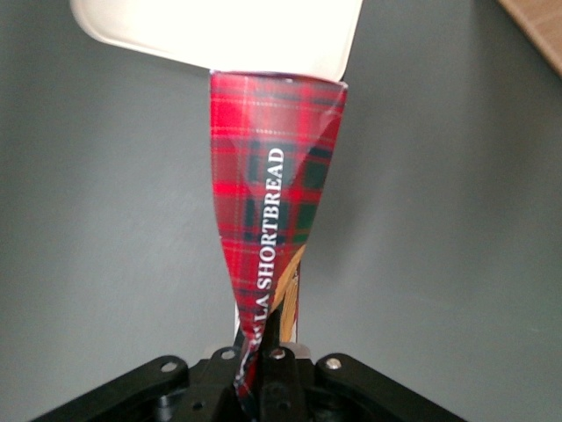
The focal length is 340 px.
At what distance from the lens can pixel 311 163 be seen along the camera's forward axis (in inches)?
3.97

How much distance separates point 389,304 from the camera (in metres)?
0.413

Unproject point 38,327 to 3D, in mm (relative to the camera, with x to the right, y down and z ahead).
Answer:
(-281, 128, 388)

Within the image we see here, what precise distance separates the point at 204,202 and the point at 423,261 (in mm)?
266

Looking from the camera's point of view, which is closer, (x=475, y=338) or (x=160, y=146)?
(x=160, y=146)

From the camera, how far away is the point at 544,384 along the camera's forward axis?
453 mm

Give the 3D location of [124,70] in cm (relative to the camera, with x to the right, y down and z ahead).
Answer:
(-16.1, -14.6, 34.2)

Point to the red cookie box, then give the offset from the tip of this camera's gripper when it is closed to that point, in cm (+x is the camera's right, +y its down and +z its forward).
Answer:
(270, 212), offset (0.8, -5.3, -6.2)

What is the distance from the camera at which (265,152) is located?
0.098 meters

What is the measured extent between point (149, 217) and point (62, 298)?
0.139 metres

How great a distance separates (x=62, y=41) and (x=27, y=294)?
0.272 metres

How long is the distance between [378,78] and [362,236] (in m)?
0.173

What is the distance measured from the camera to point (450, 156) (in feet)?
1.256

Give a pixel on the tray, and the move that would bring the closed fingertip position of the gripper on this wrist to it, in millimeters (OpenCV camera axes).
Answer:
(219, 35), offset (-52, -233, 176)

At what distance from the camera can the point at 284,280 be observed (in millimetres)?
110

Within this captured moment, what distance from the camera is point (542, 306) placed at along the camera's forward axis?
0.429m

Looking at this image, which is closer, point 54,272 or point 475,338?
point 54,272

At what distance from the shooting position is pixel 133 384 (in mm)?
99

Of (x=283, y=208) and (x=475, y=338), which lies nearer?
(x=283, y=208)
